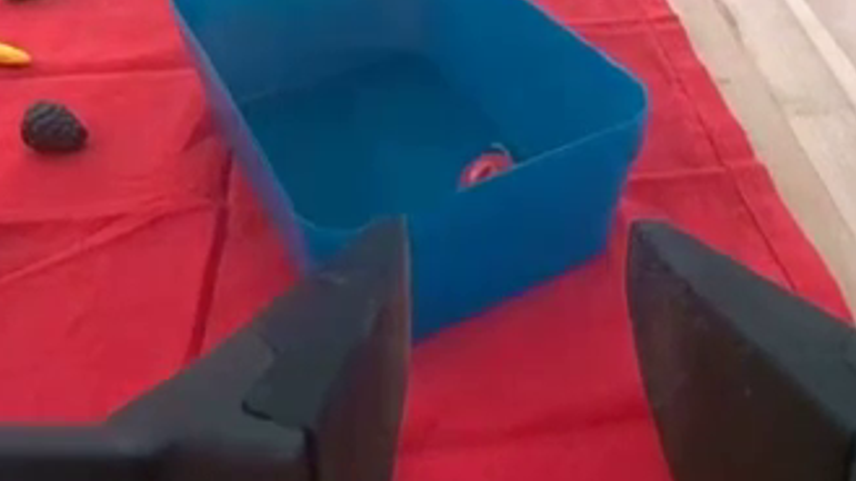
### Would you say the blue container located at (378, 71) is left or right of the gripper?
a) right
b) left
b)

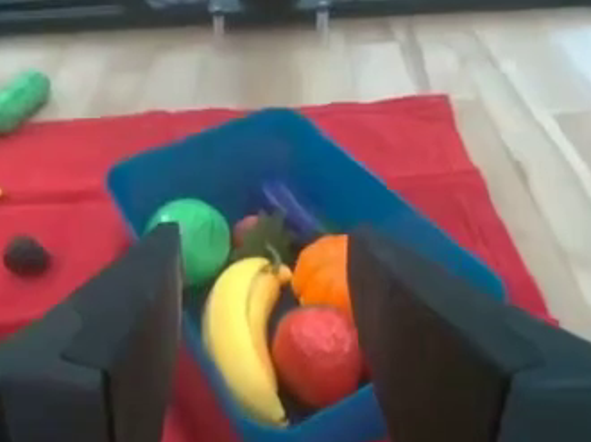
### Would you say the cucumber located at (18, 99) is left or right of the gripper?
a) left
b) right
a)

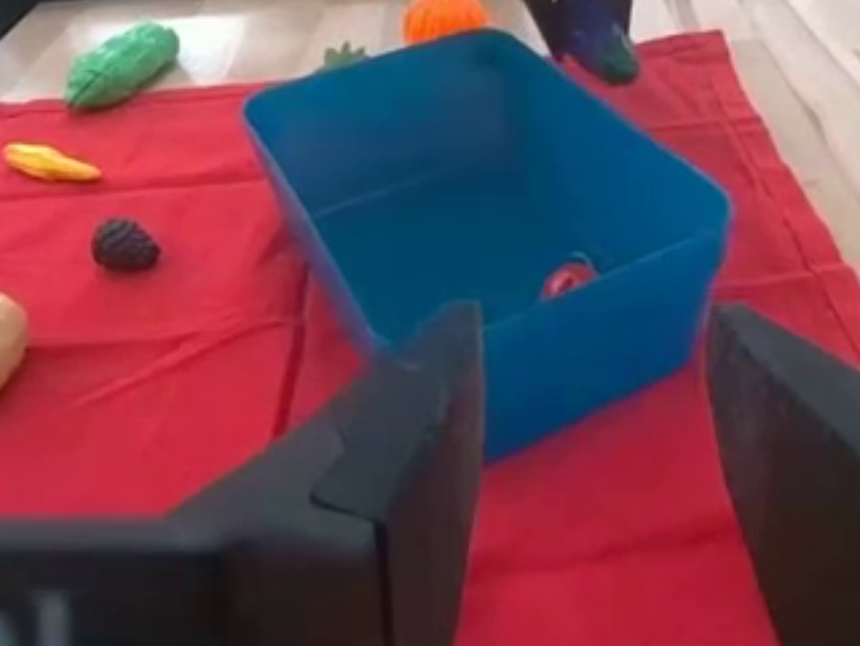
### Would you say the blue container located at (459, 172) is left or right of the gripper?
a) left
b) right
a)

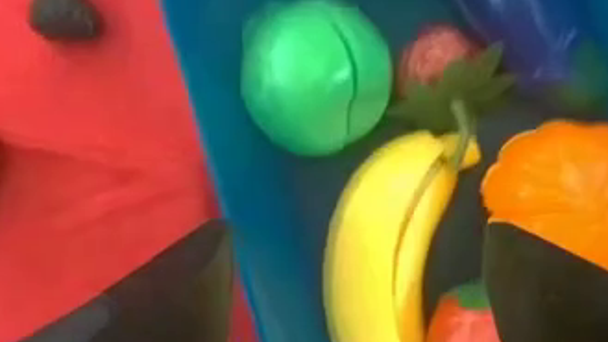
### Would you say the yellow banana located at (400, 187) is left or right of the gripper?
a) right
b) left
a)

